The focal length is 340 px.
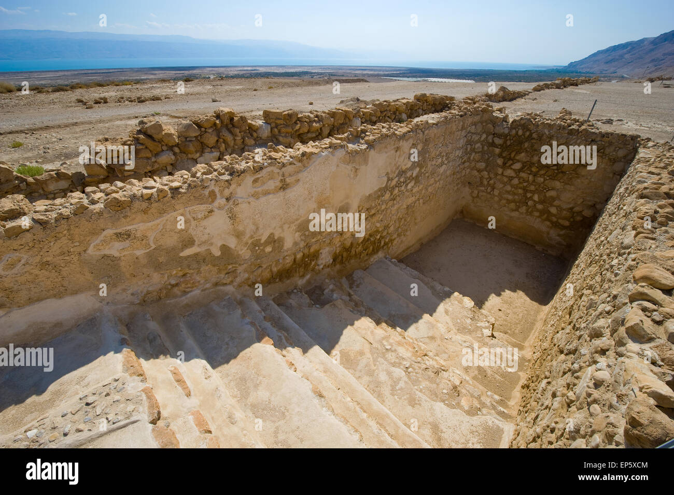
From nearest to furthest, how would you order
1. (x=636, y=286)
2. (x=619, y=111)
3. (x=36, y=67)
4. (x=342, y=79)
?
1. (x=636, y=286)
2. (x=619, y=111)
3. (x=342, y=79)
4. (x=36, y=67)

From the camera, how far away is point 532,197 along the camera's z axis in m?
6.77

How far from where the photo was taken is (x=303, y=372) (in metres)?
2.75

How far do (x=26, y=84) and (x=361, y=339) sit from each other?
782 inches

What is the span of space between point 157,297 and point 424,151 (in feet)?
14.9

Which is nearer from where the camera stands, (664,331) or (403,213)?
(664,331)

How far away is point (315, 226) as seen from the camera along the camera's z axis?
4164 mm

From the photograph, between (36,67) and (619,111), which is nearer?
(619,111)

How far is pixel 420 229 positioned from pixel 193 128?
424 cm

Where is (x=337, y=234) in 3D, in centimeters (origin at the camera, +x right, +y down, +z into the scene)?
(0, -17, 454)

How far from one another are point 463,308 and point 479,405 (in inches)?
66.6

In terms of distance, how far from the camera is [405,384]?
3.16 m

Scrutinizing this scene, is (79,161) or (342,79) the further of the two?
(342,79)

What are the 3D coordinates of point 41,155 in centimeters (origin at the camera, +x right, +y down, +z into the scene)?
(-442, -137, 503)

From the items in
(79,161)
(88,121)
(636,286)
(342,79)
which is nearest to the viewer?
(636,286)

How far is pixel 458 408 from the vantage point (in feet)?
10.1

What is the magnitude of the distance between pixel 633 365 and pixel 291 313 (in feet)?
9.52

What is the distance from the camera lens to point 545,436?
217 centimetres

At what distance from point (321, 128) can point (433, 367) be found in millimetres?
3941

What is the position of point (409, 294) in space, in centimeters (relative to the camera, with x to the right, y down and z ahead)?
(106, 68, 489)

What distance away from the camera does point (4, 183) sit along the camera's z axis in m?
3.39

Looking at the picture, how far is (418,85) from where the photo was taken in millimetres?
24266

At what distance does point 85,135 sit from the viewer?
20.5ft
